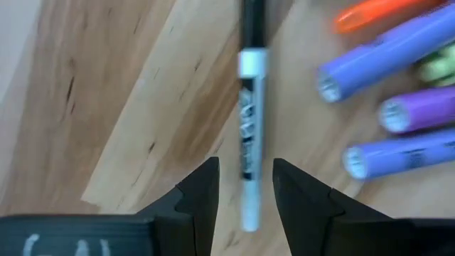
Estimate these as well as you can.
> Tell the distance of the fingers tips to the white marker at <248, 153>. Report lengths in cm. Return JSON.
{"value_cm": 0.8}
